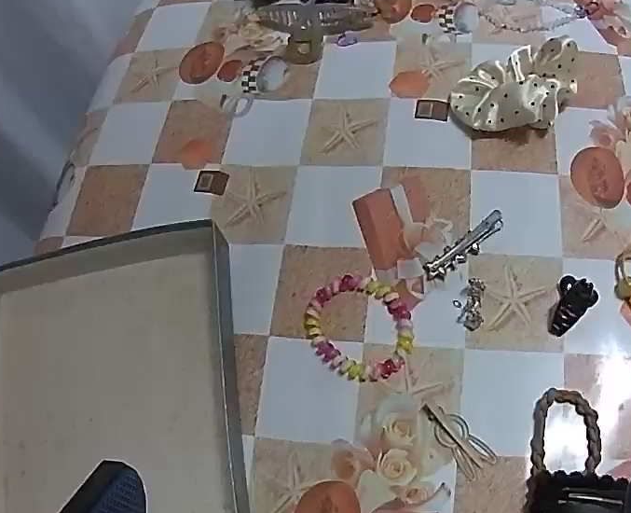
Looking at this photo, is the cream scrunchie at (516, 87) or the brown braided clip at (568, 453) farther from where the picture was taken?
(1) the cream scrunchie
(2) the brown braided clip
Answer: (1)
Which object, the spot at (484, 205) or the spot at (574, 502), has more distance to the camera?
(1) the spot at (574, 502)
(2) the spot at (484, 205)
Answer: (2)
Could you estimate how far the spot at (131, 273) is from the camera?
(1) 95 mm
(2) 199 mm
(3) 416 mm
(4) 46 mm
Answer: (3)
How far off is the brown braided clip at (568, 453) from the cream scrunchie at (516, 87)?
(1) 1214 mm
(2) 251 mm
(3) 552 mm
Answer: (2)
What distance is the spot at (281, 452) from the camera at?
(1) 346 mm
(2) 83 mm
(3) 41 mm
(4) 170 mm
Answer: (1)
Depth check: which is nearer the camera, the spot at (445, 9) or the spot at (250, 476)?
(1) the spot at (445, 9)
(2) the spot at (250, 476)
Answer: (2)
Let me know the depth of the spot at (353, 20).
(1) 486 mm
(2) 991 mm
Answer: (1)
